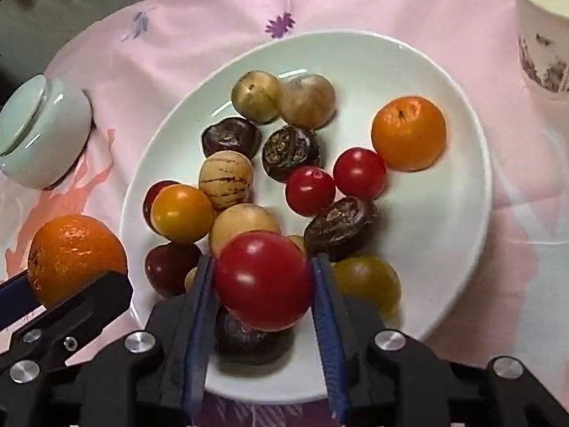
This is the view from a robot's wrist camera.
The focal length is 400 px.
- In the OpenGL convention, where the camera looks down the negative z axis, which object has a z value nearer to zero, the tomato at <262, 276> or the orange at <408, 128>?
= the tomato
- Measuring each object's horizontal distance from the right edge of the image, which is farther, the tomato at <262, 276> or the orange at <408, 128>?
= the tomato
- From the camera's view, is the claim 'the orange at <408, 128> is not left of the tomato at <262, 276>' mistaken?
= no
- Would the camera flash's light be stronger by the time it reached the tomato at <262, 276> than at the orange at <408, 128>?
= yes
